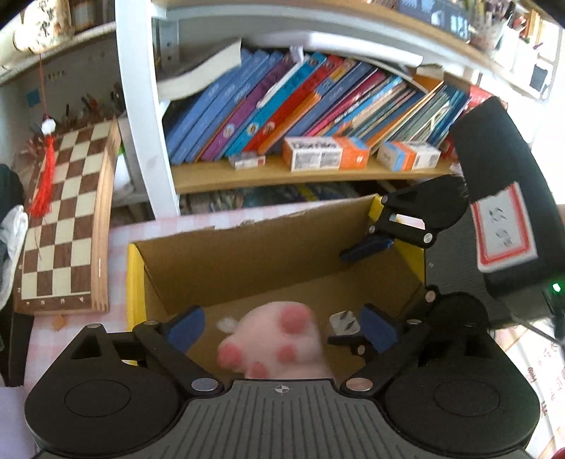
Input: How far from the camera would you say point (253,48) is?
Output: 32.9 cm
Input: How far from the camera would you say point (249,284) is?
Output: 28.0 cm
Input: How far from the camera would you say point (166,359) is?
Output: 6.9 cm
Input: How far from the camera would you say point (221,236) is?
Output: 21.9 cm
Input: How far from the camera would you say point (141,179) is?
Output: 40.8 cm
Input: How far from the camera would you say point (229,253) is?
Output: 23.5 cm
